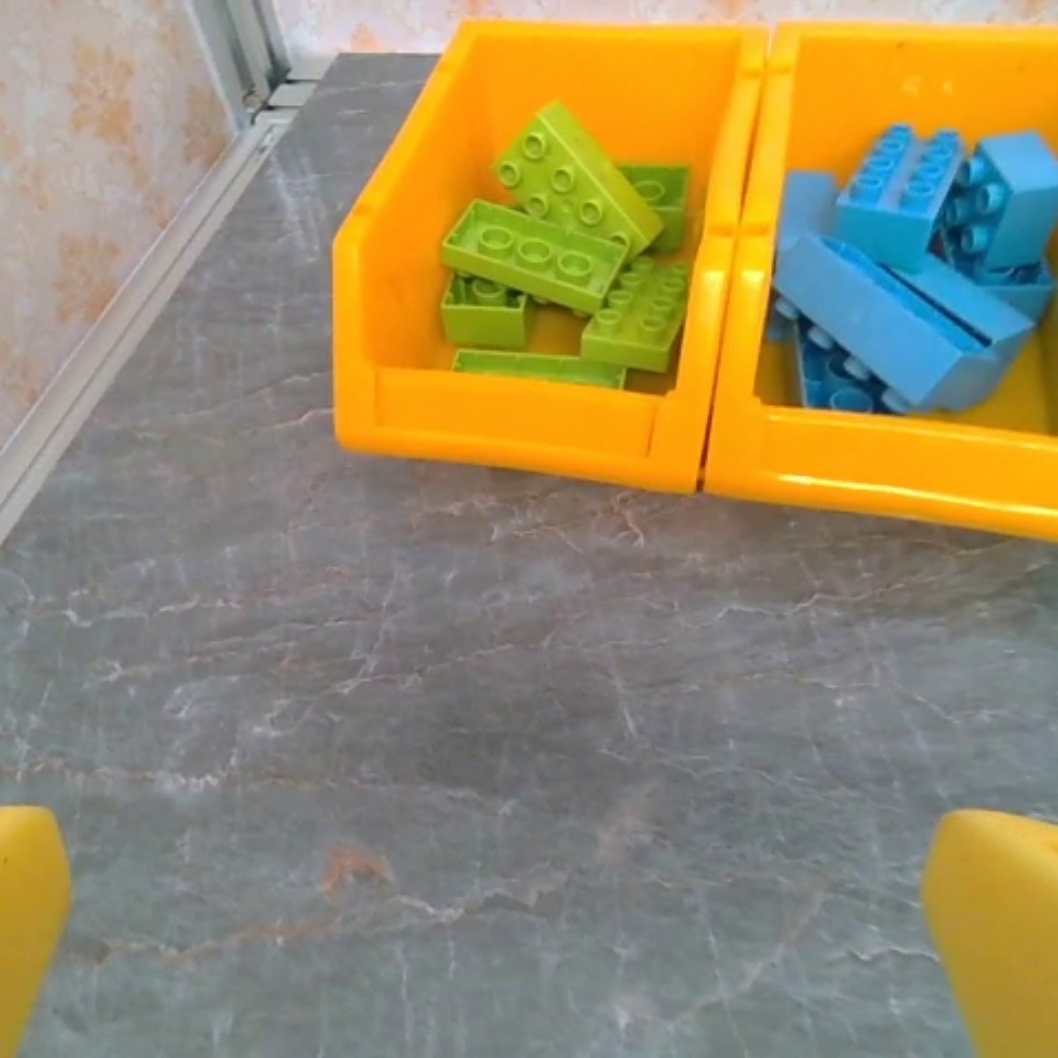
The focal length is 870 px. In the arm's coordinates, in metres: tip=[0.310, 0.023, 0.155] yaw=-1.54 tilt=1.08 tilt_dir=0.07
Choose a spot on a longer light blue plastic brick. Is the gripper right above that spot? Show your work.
Longer light blue plastic brick: pixel (893, 199)
Where the gripper would land: (546, 1023)
Error right in the image ≈ 0.129 m
Error up in the image ≈ 0.232 m
Image right, in the arm's axes = (cos(yaw), sin(yaw)) = (cos(-1.54), sin(-1.54)) = (0.031, -1.000)
Image up, in the arm's axes = (-sin(yaw), cos(yaw)) = (1.000, 0.031)
Move = error right * image right + error up * image up = 0.129 * (0.031, -1.000) + 0.232 * (1.000, 0.031) = (0.236, -0.122) m
Target = tip + move = (0.310, 0.023) + (0.236, -0.122) = (0.546, -0.099) m
Distance to move = sqrt(0.236^2 + (-0.122)^2) = 0.266 m
Lined up (within 0.02 m)? 0.266 >= 0.02, so no
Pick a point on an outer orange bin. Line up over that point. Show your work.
Outer orange bin: pixel (402, 406)
Where the gripper would land: (546, 1023)
Error right in the image ≈ -0.038 m
Error up in the image ≈ 0.172 m
Image right, in the arm's axes = (cos(yaw), sin(yaw)) = (cos(-1.54), sin(-1.54)) = (0.031, -1.000)
Image up, in the arm's axes = (-sin(yaw), cos(yaw)) = (1.000, 0.031)
Move = error right * image right + error up * image up = -0.038 * (0.031, -1.000) + 0.172 * (1.000, 0.031) = (0.171, 0.043) m
Target = tip + move = (0.310, 0.023) + (0.171, 0.043) = (0.481, 0.066) m
Distance to move = sqrt(0.171^2 + 0.043^2) = 0.176 m
Lined up before the move (within 0.02 m)? 0.176 >= 0.02, so no
